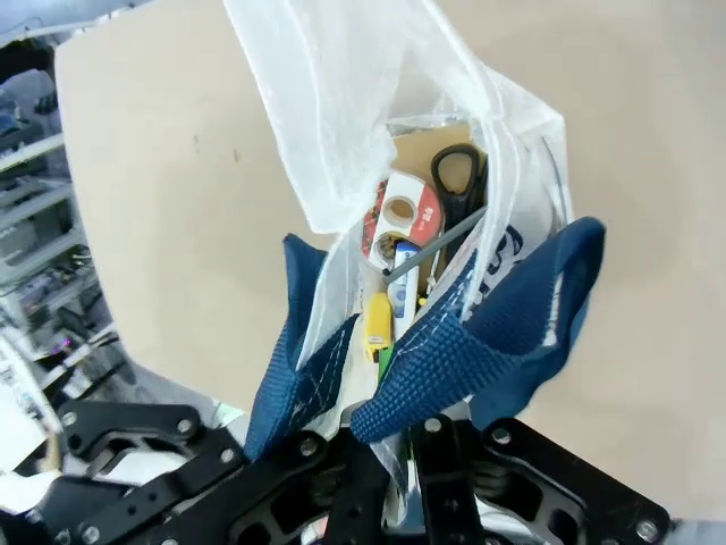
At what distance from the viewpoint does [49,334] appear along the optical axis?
1964mm

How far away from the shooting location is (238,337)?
1.748 feet

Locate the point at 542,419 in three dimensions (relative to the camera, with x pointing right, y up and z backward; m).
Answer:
(0.198, -0.153, -0.408)

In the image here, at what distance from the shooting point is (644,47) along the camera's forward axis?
21.5 centimetres

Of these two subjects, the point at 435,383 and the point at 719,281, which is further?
the point at 719,281

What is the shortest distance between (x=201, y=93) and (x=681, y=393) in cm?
59.3

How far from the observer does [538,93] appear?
26.8cm

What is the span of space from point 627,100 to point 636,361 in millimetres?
242

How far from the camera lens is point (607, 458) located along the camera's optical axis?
0.398m

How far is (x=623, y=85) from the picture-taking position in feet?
0.779

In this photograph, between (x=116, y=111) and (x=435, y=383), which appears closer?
(x=435, y=383)

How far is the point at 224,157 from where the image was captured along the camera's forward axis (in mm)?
405

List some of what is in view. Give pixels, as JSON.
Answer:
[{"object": "red round pack", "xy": [399, 216]}]

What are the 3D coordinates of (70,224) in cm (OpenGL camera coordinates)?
(-163.3, 31.5, -186.4)

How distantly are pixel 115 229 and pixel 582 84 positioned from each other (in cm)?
61.1

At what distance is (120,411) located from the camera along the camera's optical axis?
0.429ft

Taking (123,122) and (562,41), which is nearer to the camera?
(562,41)
